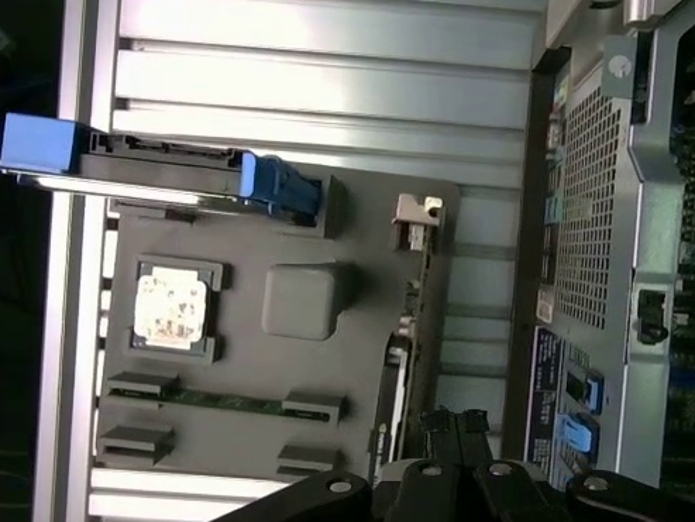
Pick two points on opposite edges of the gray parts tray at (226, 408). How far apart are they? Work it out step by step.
True size ≈ 21.5 cm
Opposite edges: (111, 303), (439, 339)
Apparent size = √((439 − 111)² + (339 − 303)²) = 330 px
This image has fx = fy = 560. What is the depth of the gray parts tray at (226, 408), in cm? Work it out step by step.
Distance from the camera = focal length × true size ÷ apparent size = 560 × 21.5 ÷ 330 = 36.5 cm
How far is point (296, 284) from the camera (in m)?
0.223
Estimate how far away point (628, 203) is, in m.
0.213
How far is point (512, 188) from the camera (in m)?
0.369
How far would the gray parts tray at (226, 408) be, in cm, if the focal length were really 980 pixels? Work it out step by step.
Distance from the camera = focal length × true size ÷ apparent size = 980 × 21.5 ÷ 330 = 63.8 cm
